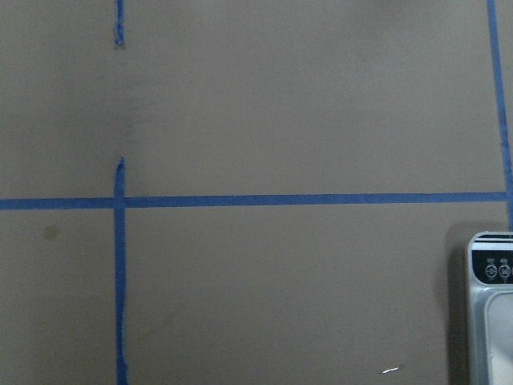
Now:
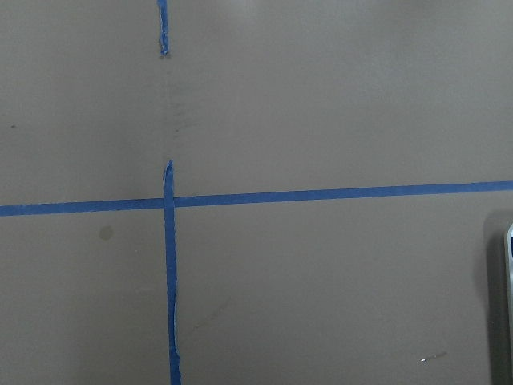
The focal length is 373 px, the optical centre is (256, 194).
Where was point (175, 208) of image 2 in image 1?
[126, 209]
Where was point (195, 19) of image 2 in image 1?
[156, 11]
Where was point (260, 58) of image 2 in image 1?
[223, 56]
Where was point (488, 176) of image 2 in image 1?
[452, 185]
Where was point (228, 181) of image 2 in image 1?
[184, 182]
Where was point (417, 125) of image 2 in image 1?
[382, 131]
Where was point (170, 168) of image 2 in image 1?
[121, 166]
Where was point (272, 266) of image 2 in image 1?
[226, 273]
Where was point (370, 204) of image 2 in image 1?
[331, 210]
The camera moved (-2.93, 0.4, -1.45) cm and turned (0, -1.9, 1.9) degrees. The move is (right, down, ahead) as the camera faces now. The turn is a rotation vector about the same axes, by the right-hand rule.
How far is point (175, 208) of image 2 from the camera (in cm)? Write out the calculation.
Match in image 1: (126, 209)
Lens distortion: small
With the camera's turn undone = (126, 209) rotated by (0, 1.9, -1.9) degrees = (140, 213)
Shift in x = 140 − 175 = -35 px
Pixels from centre = 140 − 256 = -116 px
Depth = (focal length × move right − pixels from centre × move ahead) / shift = (373 × (-2.93) − (-116) × (-1.45)) / (-35) = (-1092.89 − 168.2) / (-35) = -1261.09 / (-35) = 36.0 cm
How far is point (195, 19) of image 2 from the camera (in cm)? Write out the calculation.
Match in image 1: (156, 11)
Lens distortion: small
With the camera's turn undone = (156, 11) rotated by (0, 1.9, -1.9) degrees = (163, 16)
Shift in x = 163 − 195 = -32 px
Pixels from centre = 163 − 256 = -93 px
Depth = (focal length × move right − pixels from centre × move ahead) / shift = (373 × (-2.93) − (-93) × (-1.45)) / (-32) = (-1092.89 − 134.85) / (-32) = -1227.74 / (-32) = 38.4 cm
